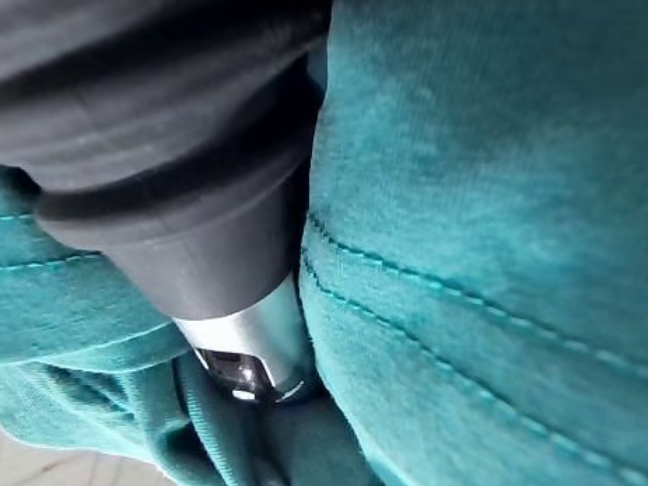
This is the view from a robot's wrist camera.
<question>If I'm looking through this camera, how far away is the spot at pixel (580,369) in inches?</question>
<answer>2.4</answer>
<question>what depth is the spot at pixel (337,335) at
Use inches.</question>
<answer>2.8</answer>
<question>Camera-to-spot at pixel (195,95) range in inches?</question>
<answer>2.4</answer>
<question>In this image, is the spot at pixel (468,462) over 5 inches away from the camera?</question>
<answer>no</answer>
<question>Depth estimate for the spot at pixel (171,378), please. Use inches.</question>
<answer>3.4</answer>
